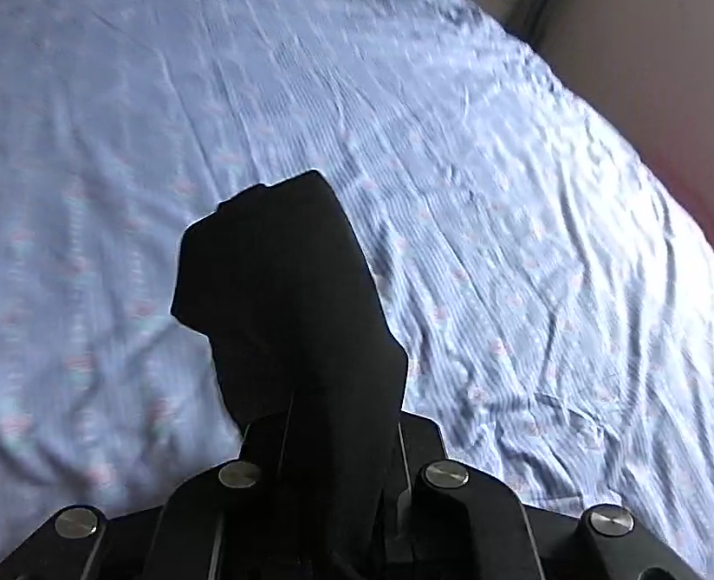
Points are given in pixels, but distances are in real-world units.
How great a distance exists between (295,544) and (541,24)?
91.98 inches

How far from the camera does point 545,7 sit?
189.3 cm

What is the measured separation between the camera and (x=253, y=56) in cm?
67.7

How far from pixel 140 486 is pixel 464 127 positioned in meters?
0.635

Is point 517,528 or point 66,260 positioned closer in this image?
point 517,528

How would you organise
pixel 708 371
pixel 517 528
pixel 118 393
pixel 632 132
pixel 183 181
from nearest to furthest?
pixel 517 528, pixel 118 393, pixel 183 181, pixel 708 371, pixel 632 132

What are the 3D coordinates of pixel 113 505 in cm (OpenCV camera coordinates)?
(-15.2, 14.1, 29.4)

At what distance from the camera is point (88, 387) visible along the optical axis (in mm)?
335

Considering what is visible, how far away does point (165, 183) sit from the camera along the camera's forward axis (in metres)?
0.476

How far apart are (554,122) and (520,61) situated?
0.928ft

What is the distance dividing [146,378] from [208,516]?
12.24 inches

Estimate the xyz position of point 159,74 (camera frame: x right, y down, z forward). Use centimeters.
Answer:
(-24.2, -26.1, 58.4)

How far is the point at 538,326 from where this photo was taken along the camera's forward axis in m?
0.527

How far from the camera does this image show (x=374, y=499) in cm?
8.2

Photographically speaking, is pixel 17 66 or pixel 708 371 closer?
pixel 17 66

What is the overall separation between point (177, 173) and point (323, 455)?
1.507ft

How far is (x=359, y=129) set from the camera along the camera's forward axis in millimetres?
645

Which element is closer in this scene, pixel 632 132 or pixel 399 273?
pixel 399 273

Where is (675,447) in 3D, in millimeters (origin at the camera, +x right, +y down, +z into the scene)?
(337, 175, 478)

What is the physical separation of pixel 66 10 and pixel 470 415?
758mm

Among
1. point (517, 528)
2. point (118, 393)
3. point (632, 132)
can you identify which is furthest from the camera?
point (632, 132)

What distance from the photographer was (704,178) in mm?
1469

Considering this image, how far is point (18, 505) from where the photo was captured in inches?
10.58
